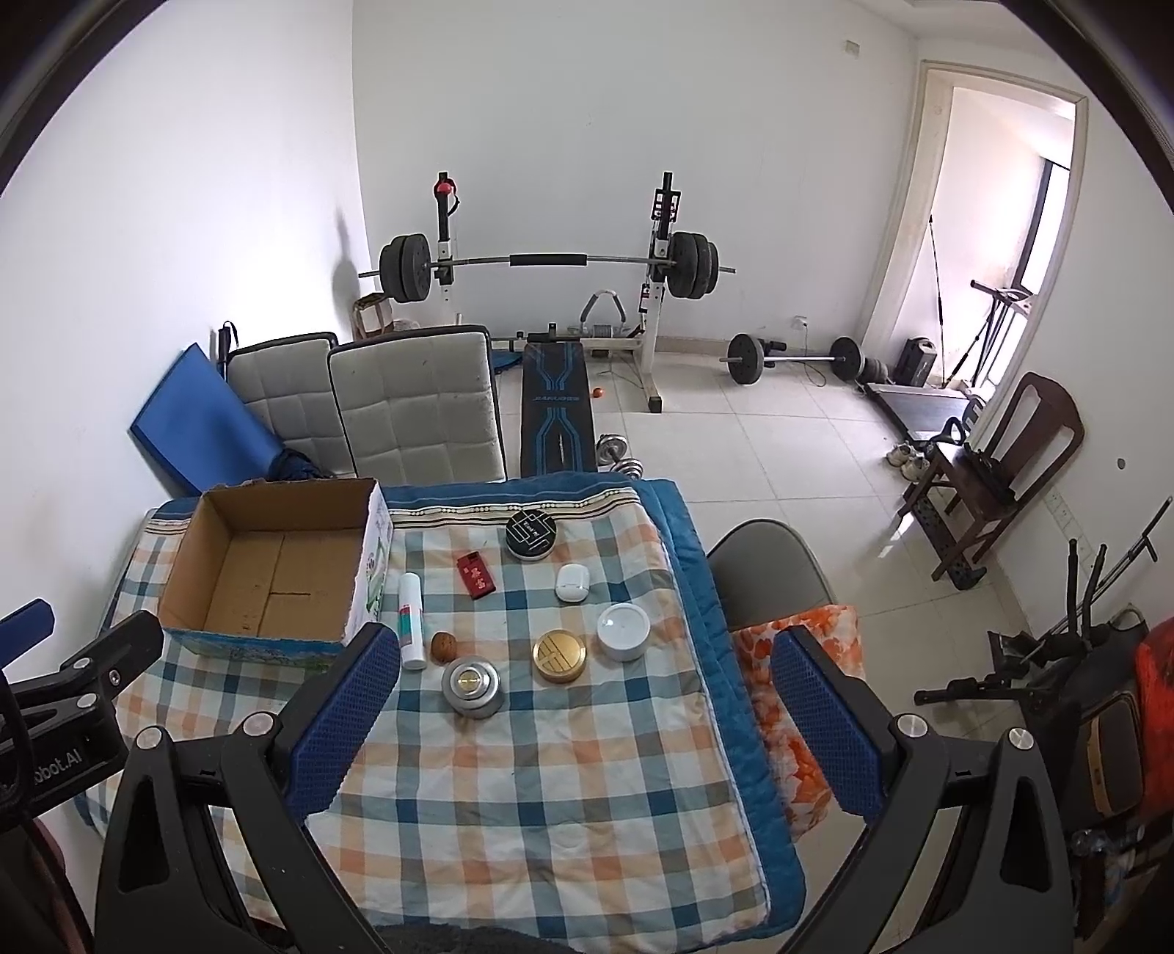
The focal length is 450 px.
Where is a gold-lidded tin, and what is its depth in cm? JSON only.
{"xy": [559, 657], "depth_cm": 52.2}
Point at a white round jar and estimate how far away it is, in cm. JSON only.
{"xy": [624, 631], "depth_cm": 54.6}
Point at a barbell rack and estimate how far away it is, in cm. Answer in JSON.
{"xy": [549, 260], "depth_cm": 175.0}
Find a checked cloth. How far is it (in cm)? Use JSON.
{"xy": [513, 807], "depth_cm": 40.5}
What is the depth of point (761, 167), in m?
1.694
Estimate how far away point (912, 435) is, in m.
2.003
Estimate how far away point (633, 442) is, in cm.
192.6
